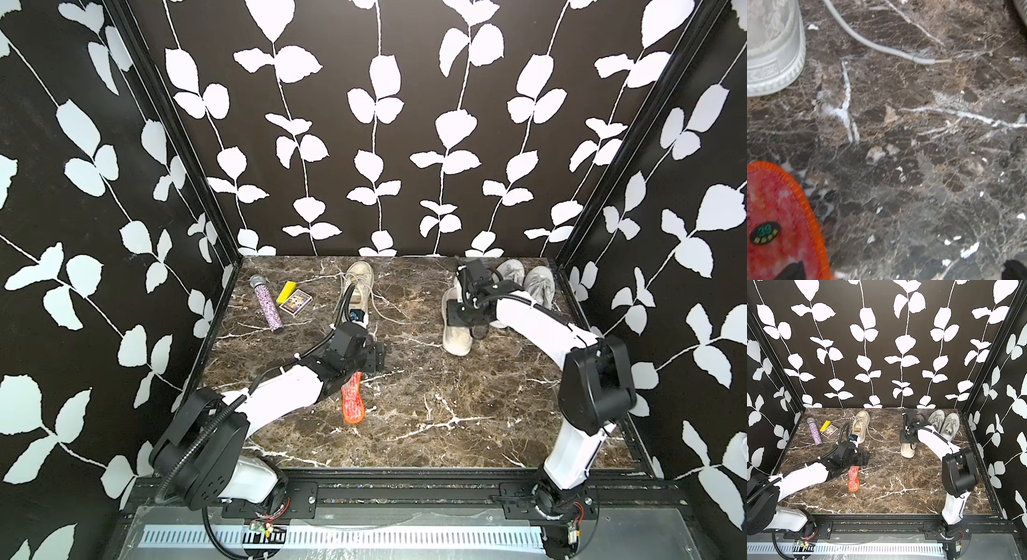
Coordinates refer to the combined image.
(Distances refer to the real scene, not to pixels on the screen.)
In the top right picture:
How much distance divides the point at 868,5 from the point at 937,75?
3.72 inches

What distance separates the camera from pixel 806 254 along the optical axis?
0.16 meters

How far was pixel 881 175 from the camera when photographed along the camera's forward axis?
20.0 cm

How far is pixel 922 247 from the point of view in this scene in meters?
0.19

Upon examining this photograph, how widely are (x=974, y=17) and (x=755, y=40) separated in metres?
0.23

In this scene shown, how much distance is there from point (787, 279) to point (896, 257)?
0.11 metres

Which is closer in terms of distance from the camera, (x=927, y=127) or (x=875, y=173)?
(x=875, y=173)

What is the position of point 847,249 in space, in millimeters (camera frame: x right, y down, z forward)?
(-27, 71, 180)

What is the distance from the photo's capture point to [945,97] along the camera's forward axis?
0.23 metres

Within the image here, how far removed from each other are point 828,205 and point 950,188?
0.10 m

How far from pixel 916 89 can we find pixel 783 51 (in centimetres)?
11.4

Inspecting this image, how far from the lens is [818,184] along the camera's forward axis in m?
0.19

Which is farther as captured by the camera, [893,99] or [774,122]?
[893,99]

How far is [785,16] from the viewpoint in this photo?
0.545ft

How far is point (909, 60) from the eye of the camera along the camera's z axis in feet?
0.78

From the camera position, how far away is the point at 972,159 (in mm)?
222

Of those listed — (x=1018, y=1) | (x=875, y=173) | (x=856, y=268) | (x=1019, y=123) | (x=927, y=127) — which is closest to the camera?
(x=856, y=268)

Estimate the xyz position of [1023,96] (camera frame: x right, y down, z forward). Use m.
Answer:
(0.144, -0.044, 0.257)

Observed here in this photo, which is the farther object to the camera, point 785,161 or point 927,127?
point 927,127

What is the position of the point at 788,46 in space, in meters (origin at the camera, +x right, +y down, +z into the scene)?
(-0.067, -0.060, 0.174)

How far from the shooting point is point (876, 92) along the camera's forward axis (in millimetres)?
220

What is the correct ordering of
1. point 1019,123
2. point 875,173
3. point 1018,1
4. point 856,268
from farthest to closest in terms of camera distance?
point 1018,1 > point 1019,123 > point 875,173 > point 856,268

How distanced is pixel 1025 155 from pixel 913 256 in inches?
5.54
